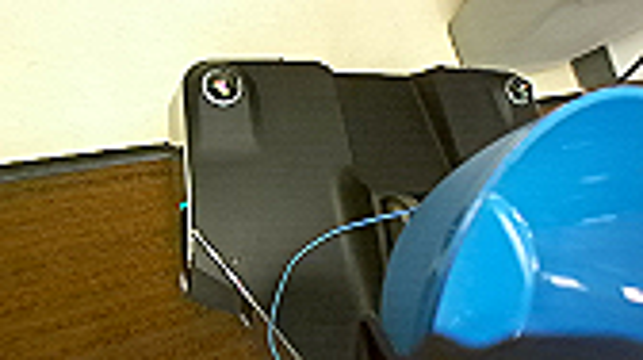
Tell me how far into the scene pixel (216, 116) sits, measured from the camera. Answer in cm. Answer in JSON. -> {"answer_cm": 45.8}
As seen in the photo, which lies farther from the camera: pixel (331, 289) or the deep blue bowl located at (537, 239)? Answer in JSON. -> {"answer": "pixel (331, 289)"}
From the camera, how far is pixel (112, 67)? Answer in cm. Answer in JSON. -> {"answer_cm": 71.8}
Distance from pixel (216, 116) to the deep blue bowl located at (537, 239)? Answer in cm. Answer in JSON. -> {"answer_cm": 39.1}
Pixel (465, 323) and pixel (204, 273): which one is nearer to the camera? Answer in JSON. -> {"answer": "pixel (465, 323)"}
